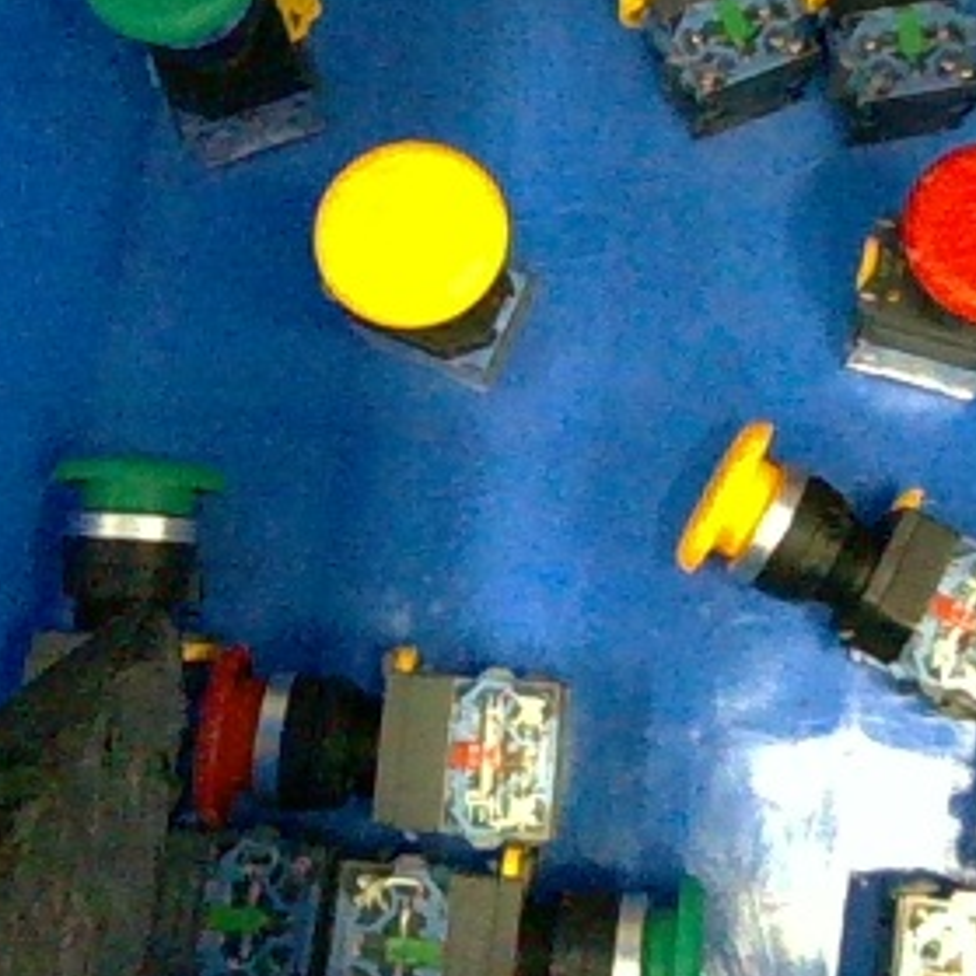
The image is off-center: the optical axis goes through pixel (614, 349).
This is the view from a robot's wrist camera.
Q: Give me the signed offset of the yellow button from the camera along each of the axes x right, y down, z forward, in millimeters.
A: [-39, -23, 272]
